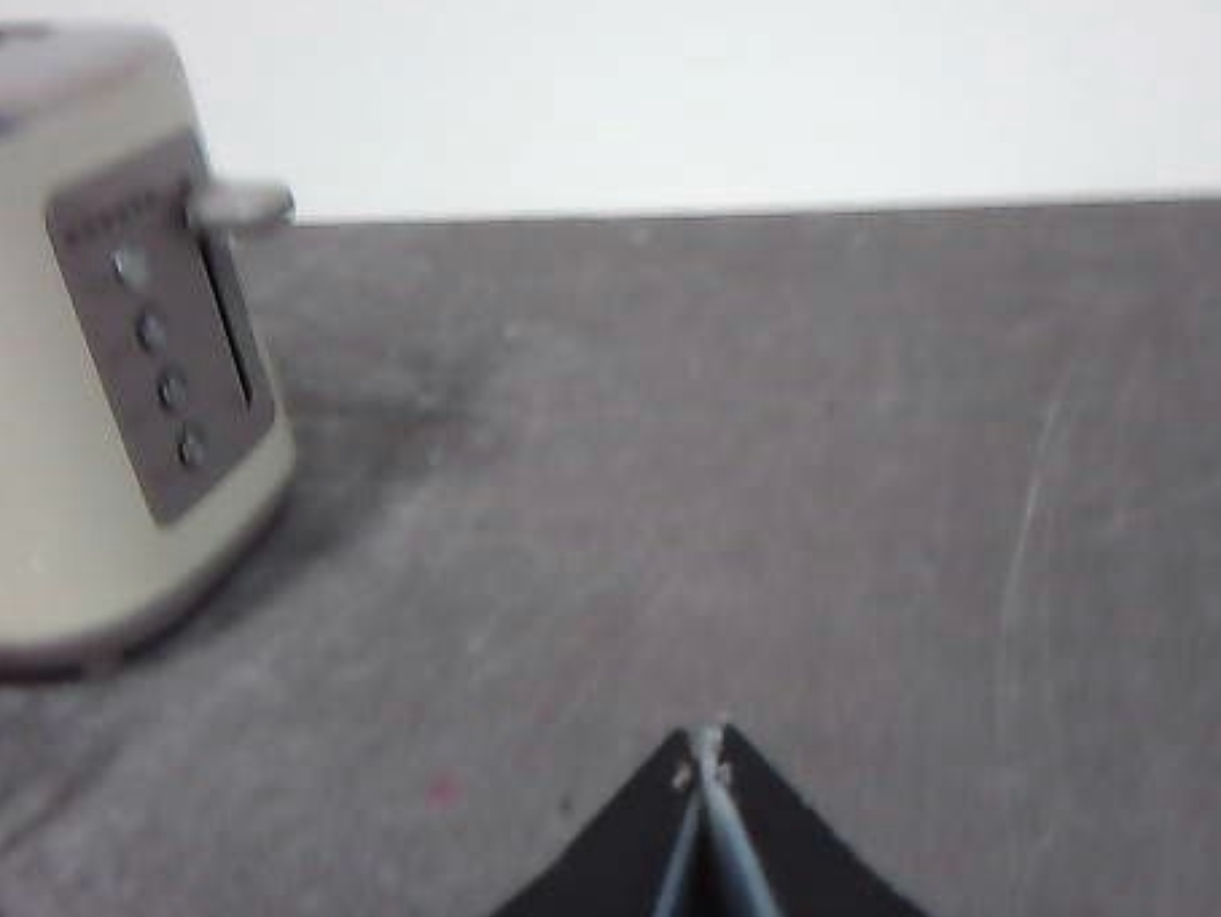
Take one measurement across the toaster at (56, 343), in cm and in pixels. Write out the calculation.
Real size ~ 19.7 cm
Opposite edges: (50, 27), (64, 667)
Apparent size = sqrt((64 - 50)**2 + (667 - 27)**2) = 640 px
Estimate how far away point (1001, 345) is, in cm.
56.3
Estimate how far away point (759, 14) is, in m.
0.710
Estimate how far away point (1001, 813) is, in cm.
31.5
